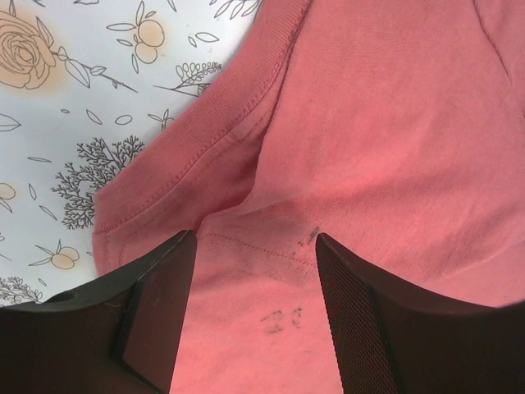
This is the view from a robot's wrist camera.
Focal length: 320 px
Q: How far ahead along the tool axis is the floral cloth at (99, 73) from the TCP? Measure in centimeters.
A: 4.1
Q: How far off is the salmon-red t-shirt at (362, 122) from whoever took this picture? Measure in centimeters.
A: 15.4
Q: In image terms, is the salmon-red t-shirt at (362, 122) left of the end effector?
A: No.
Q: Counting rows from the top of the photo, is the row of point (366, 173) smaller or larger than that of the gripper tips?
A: Smaller.
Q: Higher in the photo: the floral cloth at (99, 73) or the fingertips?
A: The floral cloth at (99, 73).
